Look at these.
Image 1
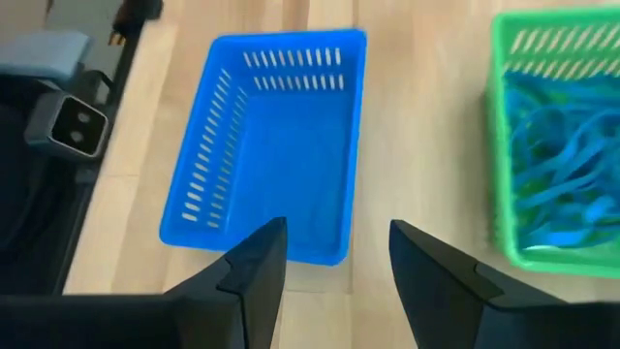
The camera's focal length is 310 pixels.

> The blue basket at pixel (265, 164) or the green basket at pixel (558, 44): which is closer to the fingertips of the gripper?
the blue basket
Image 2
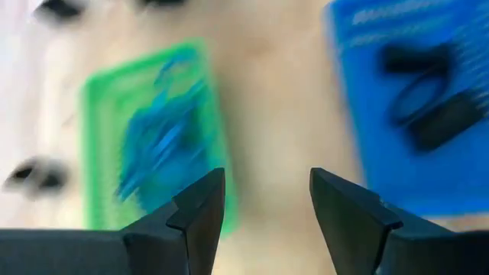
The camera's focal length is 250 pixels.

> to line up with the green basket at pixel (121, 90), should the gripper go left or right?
left
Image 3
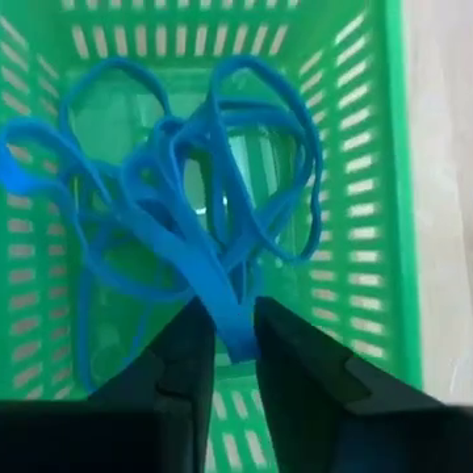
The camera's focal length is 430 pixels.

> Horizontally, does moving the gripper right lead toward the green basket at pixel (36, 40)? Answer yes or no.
no
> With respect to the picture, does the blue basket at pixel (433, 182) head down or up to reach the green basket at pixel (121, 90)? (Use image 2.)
up
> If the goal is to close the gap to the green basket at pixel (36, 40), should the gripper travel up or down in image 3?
up
